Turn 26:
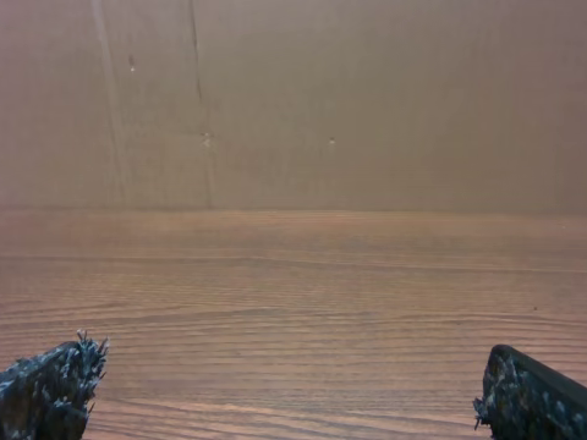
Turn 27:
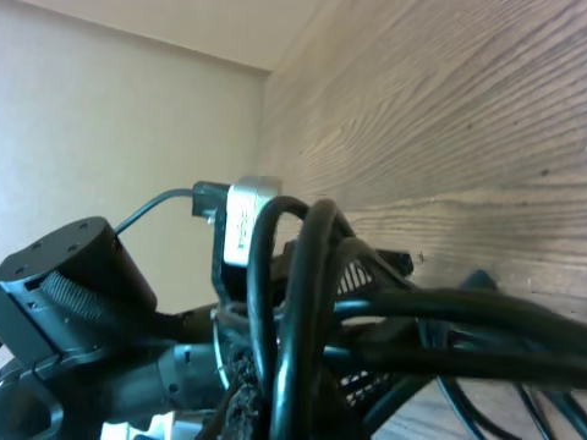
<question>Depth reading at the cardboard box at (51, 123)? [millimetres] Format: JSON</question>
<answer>{"answer_mm": 872}</answer>
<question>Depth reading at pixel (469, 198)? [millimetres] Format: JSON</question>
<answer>{"answer_mm": 313}</answer>
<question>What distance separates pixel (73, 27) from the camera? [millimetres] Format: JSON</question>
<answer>{"answer_mm": 901}</answer>
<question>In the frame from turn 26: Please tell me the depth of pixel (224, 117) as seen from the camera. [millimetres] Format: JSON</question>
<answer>{"answer_mm": 591}</answer>
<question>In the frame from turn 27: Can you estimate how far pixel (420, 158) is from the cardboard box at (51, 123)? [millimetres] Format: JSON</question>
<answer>{"answer_mm": 837}</answer>
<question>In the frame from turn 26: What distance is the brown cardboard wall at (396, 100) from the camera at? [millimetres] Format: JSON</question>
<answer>{"answer_mm": 559}</answer>
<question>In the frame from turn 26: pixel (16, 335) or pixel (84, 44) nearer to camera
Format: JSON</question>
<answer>{"answer": "pixel (16, 335)"}</answer>
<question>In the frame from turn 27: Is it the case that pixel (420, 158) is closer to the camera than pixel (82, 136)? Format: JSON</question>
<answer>{"answer": true}</answer>
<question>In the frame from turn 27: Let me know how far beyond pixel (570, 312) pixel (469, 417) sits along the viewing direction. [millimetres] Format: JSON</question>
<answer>{"answer_mm": 52}</answer>
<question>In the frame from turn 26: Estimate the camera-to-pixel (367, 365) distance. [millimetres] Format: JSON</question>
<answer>{"answer_mm": 337}</answer>
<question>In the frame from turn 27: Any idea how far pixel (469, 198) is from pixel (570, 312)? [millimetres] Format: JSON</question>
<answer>{"answer_mm": 112}</answer>
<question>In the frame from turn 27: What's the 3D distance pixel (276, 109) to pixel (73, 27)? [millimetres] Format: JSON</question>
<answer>{"answer_mm": 508}</answer>
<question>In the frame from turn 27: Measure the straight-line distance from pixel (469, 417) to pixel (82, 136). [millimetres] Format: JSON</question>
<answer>{"answer_mm": 915}</answer>
